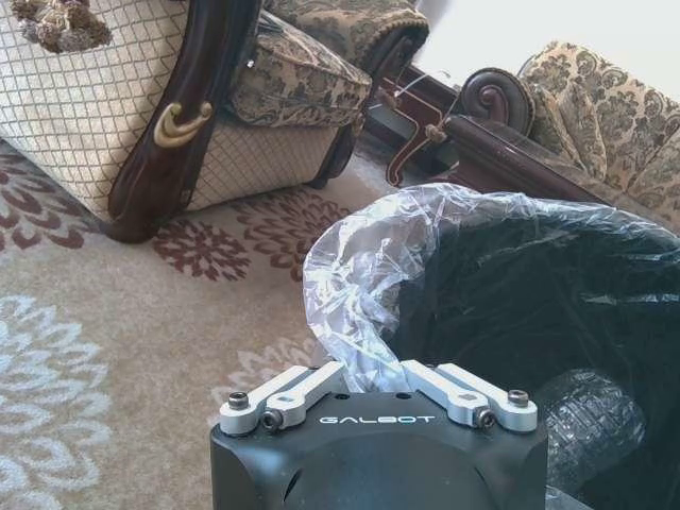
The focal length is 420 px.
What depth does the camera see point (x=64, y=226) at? Depth: 78.3 cm.
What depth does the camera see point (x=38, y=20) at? Depth: 47.3 cm.
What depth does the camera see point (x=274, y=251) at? Depth: 106.1 cm.
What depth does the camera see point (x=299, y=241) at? Depth: 116.1 cm.
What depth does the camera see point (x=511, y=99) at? Depth: 163.6 cm.
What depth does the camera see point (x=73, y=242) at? Depth: 76.0 cm.
